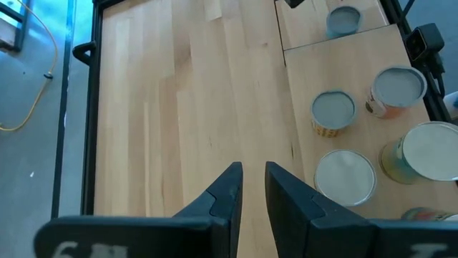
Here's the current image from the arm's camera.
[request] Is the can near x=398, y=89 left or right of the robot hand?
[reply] right
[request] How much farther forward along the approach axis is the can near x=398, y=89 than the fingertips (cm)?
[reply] 21.8 cm
